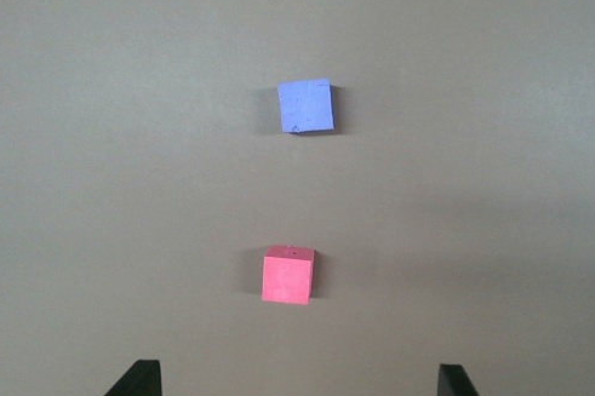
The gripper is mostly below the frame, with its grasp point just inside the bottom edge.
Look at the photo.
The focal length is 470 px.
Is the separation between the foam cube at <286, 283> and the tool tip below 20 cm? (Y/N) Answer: N.
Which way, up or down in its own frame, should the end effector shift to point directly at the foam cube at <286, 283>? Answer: Down.
